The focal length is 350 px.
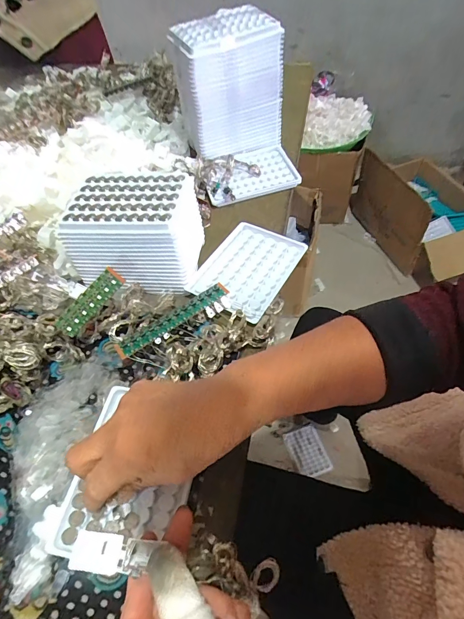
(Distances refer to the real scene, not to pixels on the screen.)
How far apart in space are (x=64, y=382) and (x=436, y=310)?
0.34 metres

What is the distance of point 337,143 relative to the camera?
4.037 feet

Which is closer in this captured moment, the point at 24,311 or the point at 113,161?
the point at 24,311

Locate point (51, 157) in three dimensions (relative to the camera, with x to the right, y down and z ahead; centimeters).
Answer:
(-24.0, -20.2, 47.1)

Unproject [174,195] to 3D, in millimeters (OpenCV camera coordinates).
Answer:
(-60, -119, 367)

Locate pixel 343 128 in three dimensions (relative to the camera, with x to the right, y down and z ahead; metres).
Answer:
(0.407, -0.659, 1.279)

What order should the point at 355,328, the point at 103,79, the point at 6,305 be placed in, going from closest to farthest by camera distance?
the point at 355,328
the point at 6,305
the point at 103,79

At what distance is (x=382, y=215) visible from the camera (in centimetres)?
117.3

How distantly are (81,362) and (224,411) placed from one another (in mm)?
189

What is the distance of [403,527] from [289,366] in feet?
0.64

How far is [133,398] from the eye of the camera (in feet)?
0.82

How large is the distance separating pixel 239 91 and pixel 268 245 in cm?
22.2

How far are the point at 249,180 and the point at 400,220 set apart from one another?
898 millimetres

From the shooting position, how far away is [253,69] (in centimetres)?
46.9

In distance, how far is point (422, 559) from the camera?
28.9 cm

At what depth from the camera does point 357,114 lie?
1293mm

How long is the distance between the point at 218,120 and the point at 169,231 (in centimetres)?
24.7

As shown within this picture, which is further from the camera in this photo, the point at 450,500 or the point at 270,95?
the point at 270,95

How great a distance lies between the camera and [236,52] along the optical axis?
1.466 feet

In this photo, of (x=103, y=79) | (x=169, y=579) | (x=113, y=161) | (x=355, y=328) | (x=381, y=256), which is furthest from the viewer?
(x=381, y=256)

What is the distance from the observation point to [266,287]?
394 mm

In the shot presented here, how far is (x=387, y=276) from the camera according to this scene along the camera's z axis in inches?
50.19

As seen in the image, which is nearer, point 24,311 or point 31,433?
point 31,433
